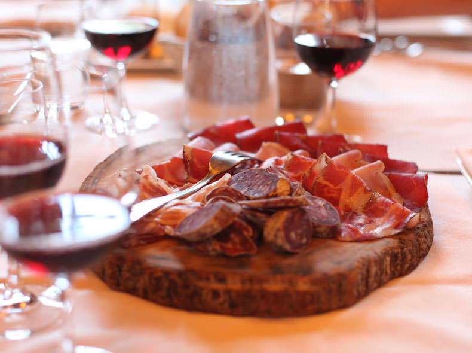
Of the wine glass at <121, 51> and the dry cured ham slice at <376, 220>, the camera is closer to the dry cured ham slice.
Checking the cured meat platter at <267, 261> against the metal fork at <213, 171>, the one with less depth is the cured meat platter.
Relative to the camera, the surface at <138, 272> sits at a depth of 26.3 inches.
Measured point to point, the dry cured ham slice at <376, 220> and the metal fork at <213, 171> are 6.4 inches apart.
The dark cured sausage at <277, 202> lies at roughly 26.6 inches from the camera.
